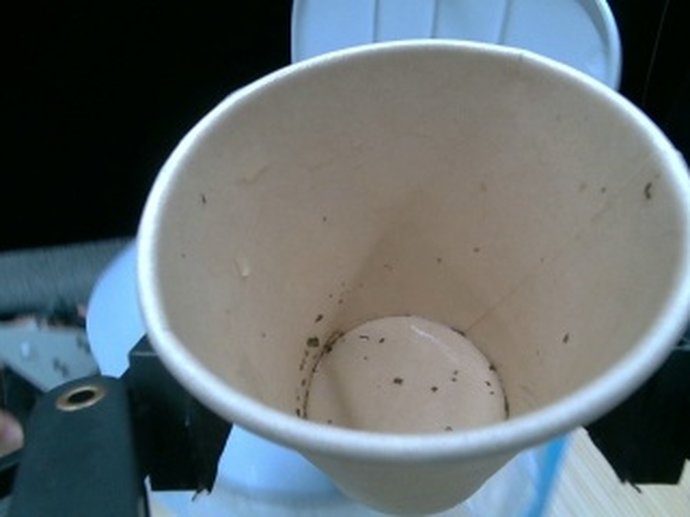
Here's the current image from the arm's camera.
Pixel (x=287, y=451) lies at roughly 15.3 cm from the camera.
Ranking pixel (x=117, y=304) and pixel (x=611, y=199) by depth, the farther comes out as pixel (x=117, y=304).
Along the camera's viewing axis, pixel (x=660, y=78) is 127.6 cm out.
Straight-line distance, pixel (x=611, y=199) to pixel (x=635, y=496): 42.4 cm.
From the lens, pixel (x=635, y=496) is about 37.4 cm away.
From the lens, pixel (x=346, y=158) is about 7.9 cm away.
